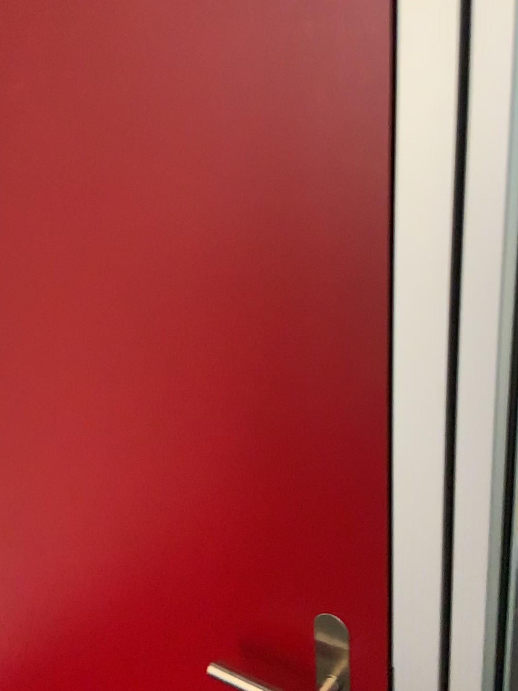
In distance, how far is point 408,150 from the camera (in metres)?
0.61

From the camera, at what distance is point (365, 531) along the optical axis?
2.41 feet

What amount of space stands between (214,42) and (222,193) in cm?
13

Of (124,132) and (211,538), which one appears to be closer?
(124,132)

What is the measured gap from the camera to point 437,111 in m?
0.59

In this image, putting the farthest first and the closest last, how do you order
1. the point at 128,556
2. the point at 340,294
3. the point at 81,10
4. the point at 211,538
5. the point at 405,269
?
the point at 128,556
the point at 211,538
the point at 81,10
the point at 340,294
the point at 405,269

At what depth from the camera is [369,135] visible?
0.63 metres

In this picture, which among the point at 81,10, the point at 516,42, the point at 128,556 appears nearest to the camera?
the point at 516,42

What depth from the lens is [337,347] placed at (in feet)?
2.29

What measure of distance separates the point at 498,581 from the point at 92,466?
1.61 feet

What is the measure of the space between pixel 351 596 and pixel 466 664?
0.41 feet

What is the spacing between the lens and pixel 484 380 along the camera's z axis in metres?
0.63

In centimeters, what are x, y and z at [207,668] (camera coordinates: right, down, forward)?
(-6, 37, 88)

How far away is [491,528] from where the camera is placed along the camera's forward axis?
0.66 m

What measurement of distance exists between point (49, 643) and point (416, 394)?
0.73m

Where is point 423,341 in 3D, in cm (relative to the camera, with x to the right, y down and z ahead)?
(14, 0, 65)

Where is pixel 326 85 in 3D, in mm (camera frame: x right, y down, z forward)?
(56, -216, 636)

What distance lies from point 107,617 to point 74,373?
1.12 feet

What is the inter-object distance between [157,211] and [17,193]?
21 cm

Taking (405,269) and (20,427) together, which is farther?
(20,427)

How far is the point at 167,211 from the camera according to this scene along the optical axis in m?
0.76

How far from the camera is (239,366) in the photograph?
0.76 meters
